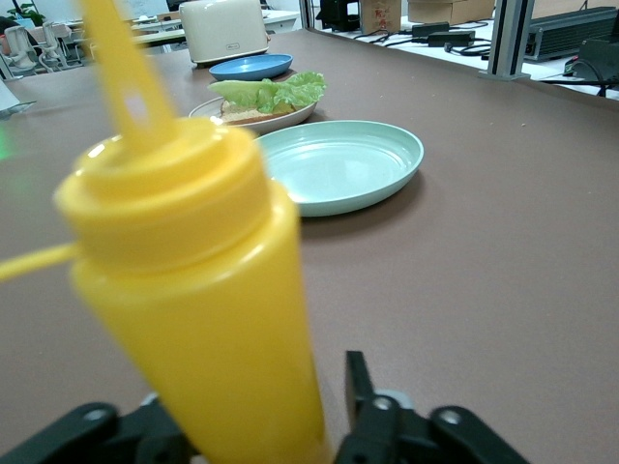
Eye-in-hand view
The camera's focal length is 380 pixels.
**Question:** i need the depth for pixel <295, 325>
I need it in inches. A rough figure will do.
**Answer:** 3 in

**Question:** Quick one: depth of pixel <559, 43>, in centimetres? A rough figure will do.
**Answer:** 69 cm

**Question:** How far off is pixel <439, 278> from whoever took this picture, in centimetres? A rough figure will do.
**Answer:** 24 cm

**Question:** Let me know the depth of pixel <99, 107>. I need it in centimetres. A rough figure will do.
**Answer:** 80 cm

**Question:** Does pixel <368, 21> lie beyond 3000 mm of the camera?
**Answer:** no

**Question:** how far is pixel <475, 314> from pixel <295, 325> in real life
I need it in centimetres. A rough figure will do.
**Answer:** 17 cm

